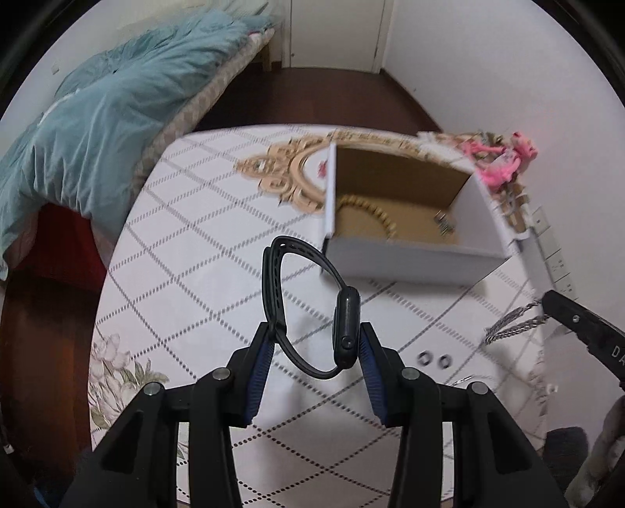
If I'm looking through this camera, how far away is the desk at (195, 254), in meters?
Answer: 0.235 m.
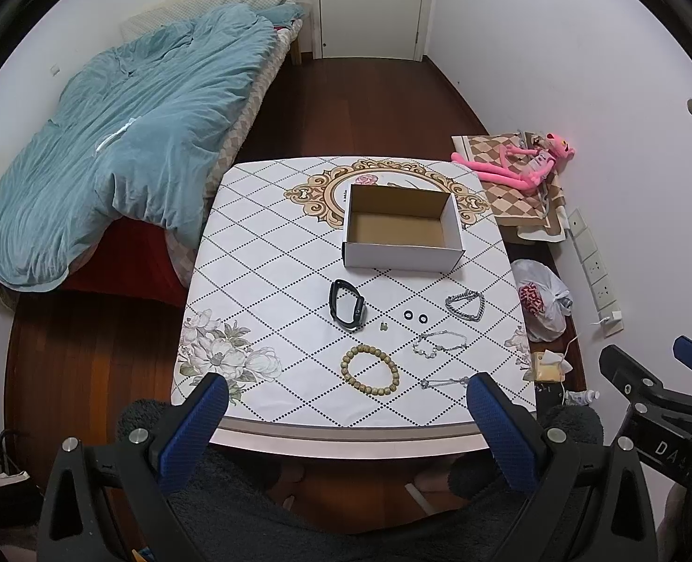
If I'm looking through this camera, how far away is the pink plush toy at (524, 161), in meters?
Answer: 0.899 m.
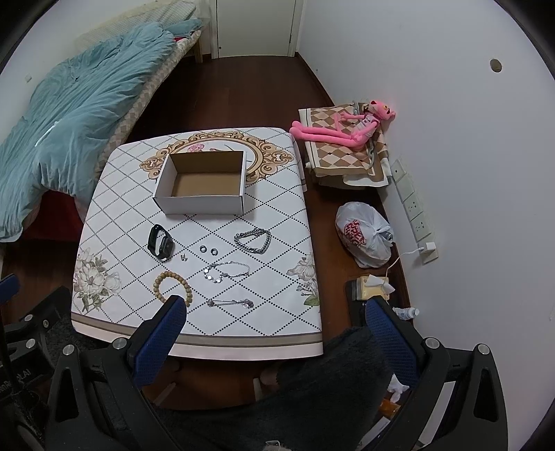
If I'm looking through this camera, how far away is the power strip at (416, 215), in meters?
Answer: 0.701 m.
